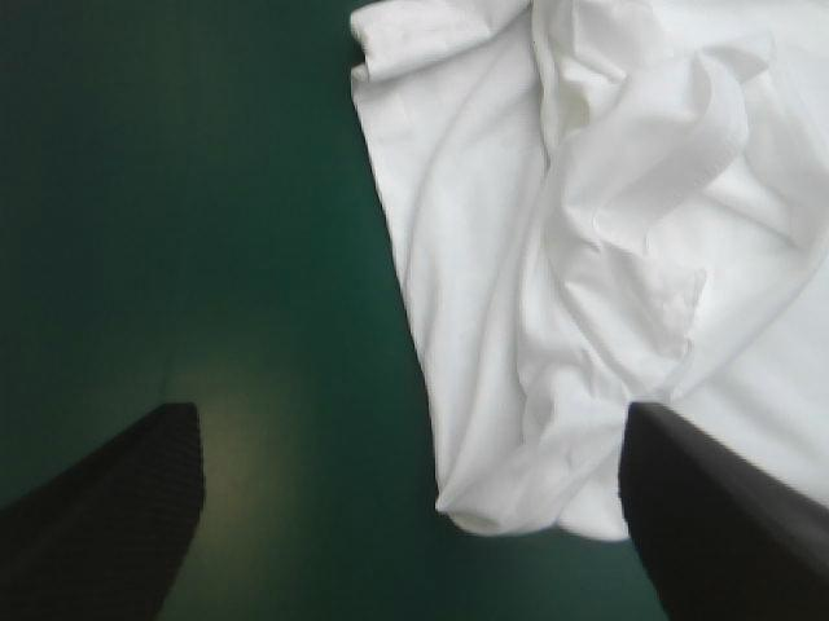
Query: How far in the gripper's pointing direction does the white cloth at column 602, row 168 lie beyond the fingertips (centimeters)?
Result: 16.1
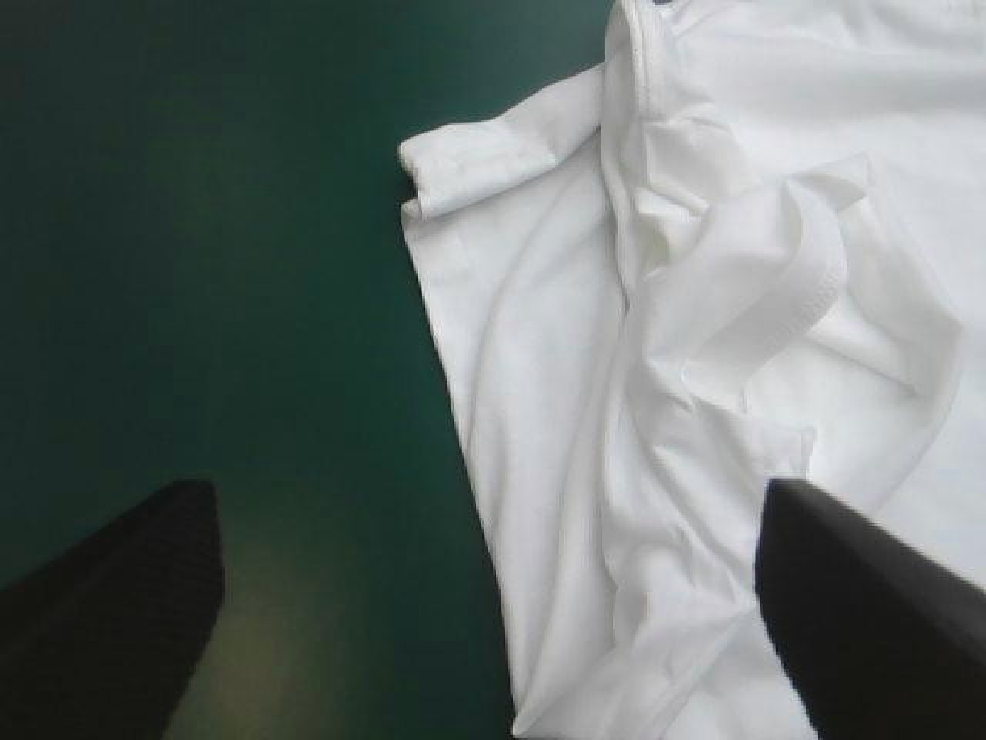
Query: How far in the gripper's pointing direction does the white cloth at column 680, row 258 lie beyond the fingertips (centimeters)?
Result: 17.5
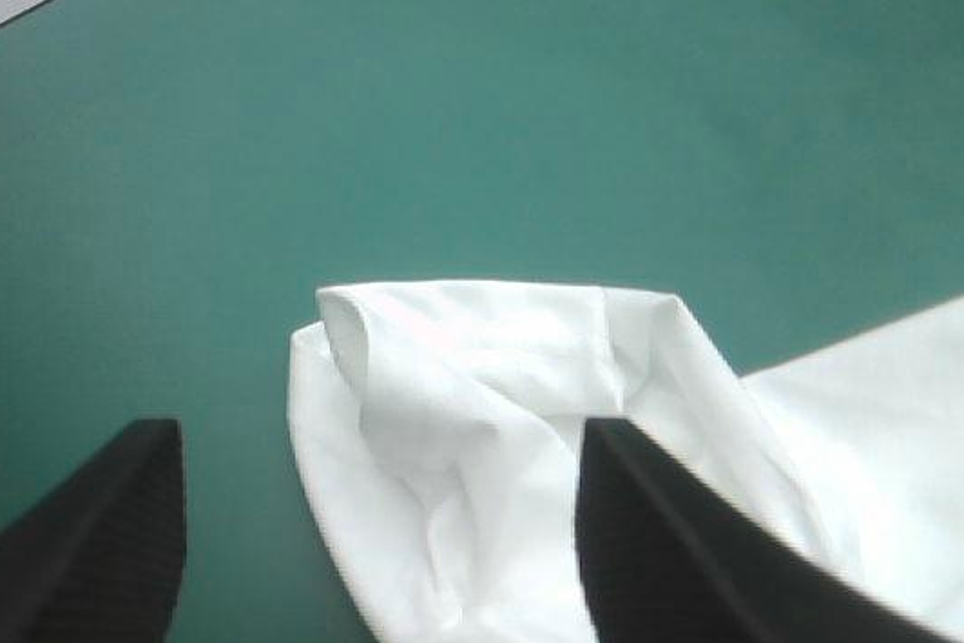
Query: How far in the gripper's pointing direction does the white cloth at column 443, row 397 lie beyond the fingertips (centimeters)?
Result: 14.1
